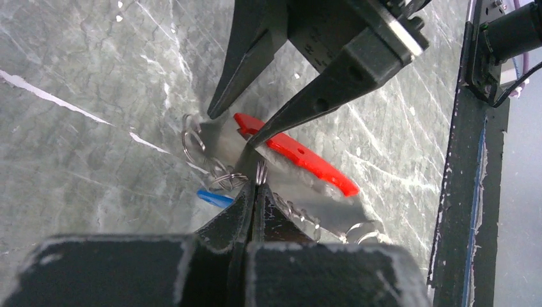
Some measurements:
Can you tell how far the surface at [30, 38] is from the camera? Answer in inches. Just the number.
6.4
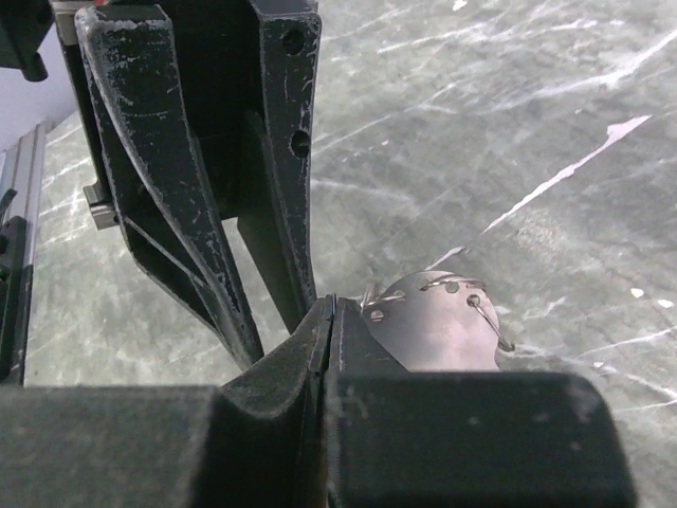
Can you tell how far the surface at [517, 234] is from the camera? Answer in inches. Just the number.
8.9
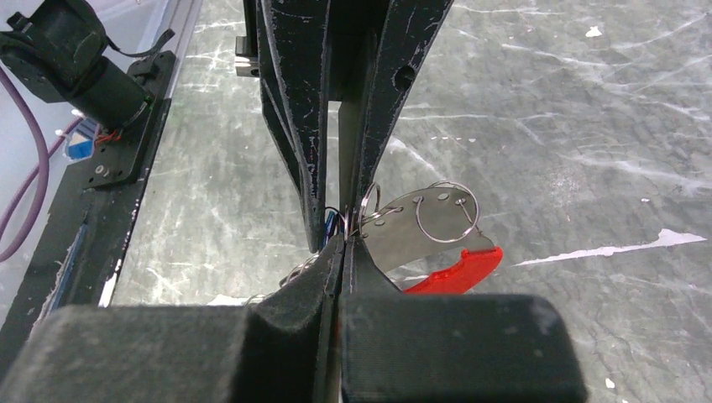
Can you tell how far the surface at [191, 252] is from the camera? Answer in inches. Just the number.
12.3
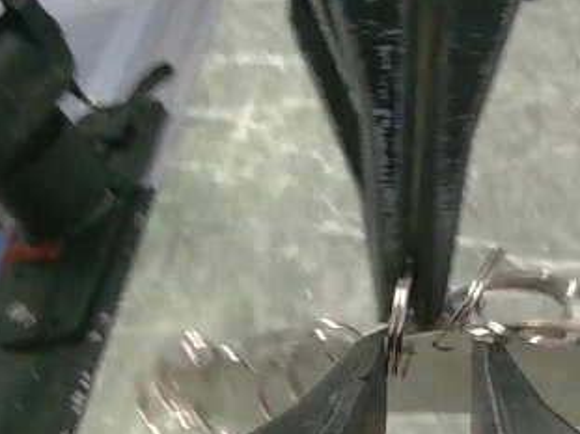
Can you tell how far the surface at [442, 13] is from the camera? Answer in inches. Just the number.
5.2
